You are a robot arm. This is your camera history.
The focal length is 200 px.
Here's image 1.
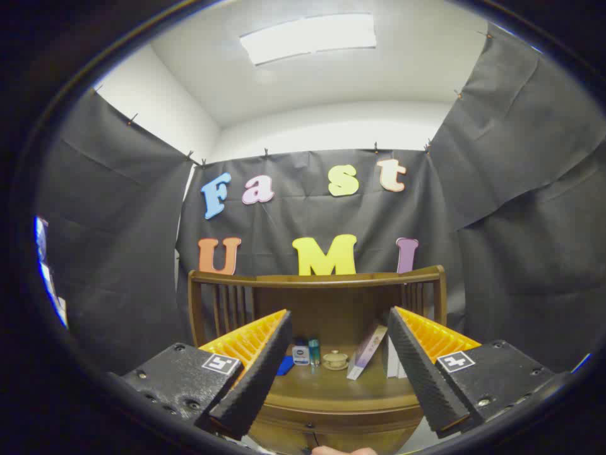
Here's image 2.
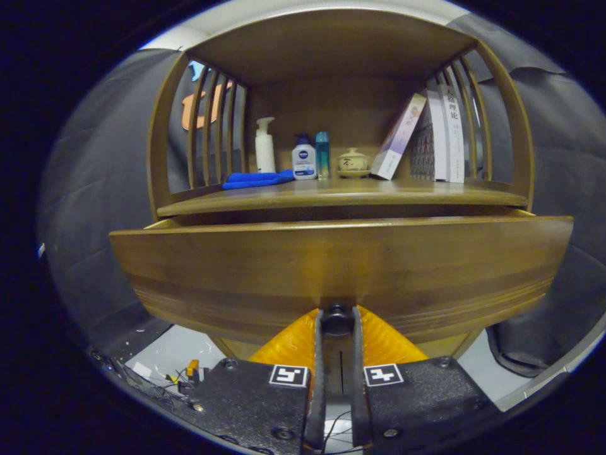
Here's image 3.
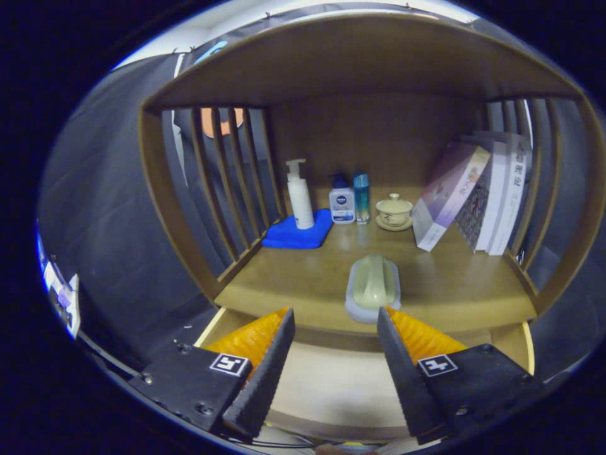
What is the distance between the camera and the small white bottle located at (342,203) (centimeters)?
That's 46.6 centimetres.

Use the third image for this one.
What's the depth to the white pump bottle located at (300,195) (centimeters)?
Somewhere near 44.9 centimetres.

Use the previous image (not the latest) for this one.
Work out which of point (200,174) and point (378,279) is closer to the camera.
Going with point (378,279).

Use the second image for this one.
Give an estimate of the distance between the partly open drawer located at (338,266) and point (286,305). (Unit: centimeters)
roughly 5.9 centimetres

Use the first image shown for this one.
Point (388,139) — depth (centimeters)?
142.5 centimetres, roughly.

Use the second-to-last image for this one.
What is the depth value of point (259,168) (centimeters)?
47.7 centimetres.

